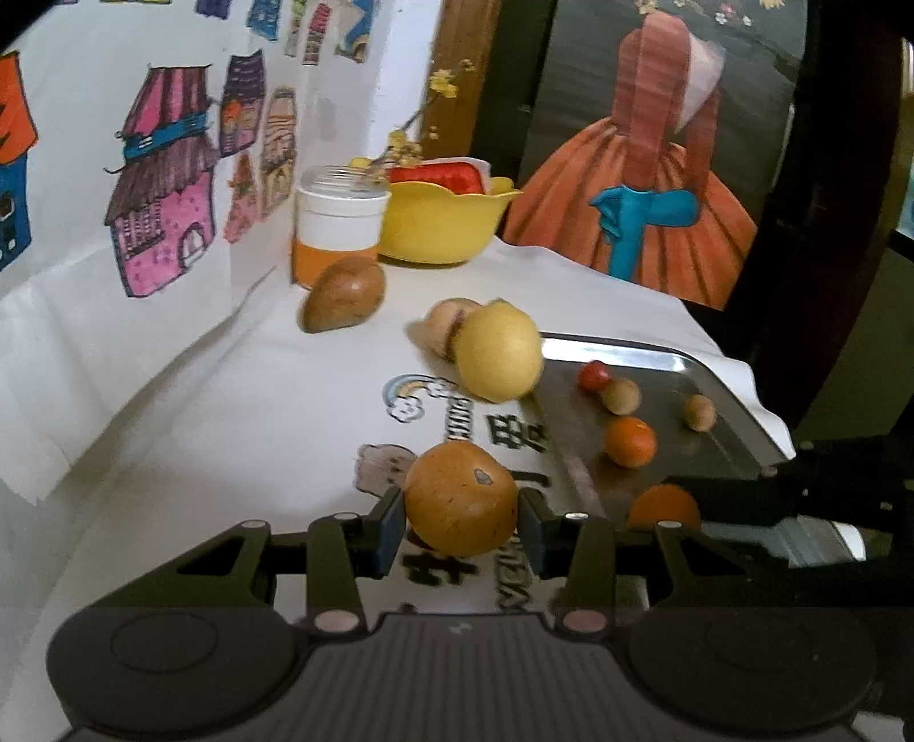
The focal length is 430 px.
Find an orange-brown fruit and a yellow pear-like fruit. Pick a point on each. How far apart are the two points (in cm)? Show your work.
Orange-brown fruit: at (458, 493), depth ≈ 14.9 cm
Yellow pear-like fruit: at (496, 343), depth ≈ 25.2 cm
Gap across the image ≈ 7.0 cm
Depth gap = 25.2 − 14.9 = 10.3 cm
Straight-line distance = √(gap across the image² + depth gap²) = √(7.0² + 10.3²) = 12.5 cm
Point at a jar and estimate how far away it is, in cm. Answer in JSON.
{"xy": [341, 207], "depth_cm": 31.4}
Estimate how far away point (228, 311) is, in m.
0.233
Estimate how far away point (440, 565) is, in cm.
17.4
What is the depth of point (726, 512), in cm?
13.3
